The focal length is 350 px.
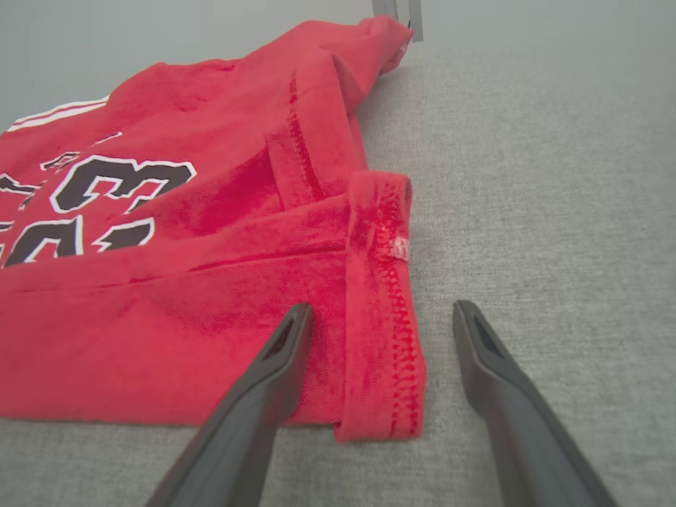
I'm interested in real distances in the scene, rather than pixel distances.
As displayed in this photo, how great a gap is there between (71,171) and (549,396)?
0.847 ft

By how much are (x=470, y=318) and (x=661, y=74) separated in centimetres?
18.6

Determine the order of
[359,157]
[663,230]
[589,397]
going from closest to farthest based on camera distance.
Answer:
1. [589,397]
2. [663,230]
3. [359,157]

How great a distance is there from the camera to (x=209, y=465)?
2.39 inches

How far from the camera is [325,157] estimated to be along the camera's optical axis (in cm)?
12.9

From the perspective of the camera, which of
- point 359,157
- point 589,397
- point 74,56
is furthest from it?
point 74,56

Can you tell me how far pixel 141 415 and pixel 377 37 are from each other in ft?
0.659

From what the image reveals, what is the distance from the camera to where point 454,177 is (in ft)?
0.470

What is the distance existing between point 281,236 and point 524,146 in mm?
112

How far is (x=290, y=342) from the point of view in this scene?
0.089 metres

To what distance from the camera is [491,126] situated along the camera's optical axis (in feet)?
0.535

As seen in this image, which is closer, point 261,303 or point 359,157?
point 261,303

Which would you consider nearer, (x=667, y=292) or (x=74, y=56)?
(x=667, y=292)

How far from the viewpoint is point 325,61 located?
0.143 metres

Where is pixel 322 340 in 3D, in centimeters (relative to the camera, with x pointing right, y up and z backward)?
(-0.5, -2.5, -10.2)

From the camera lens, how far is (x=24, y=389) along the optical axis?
123 mm

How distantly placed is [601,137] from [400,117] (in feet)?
0.315

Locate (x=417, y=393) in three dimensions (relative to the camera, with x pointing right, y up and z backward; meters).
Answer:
(0.020, -0.035, -0.083)

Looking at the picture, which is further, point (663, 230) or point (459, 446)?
point (663, 230)

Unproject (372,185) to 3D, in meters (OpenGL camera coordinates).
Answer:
(0.010, 0.021, -0.106)

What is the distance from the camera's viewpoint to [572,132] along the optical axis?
0.145 meters

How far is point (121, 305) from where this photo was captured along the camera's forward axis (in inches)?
5.06

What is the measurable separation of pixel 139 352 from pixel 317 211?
0.242ft
